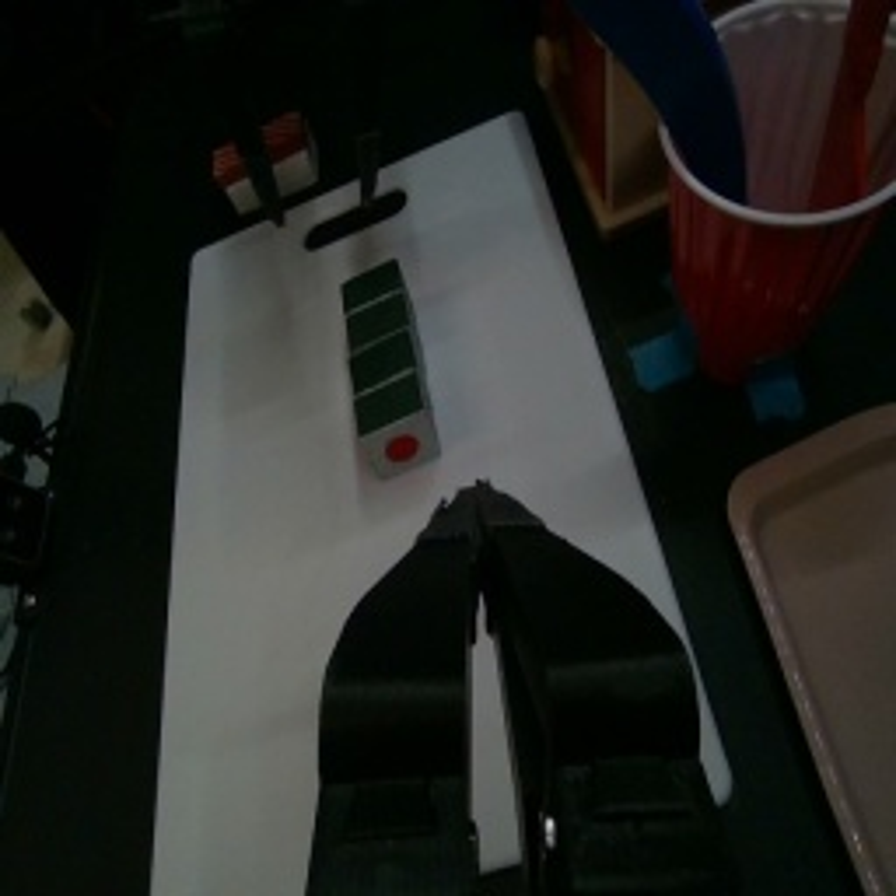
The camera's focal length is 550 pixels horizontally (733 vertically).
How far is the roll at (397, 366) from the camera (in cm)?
30.1
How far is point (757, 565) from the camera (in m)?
0.25
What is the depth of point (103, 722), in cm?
29.7
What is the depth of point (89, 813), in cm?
27.9
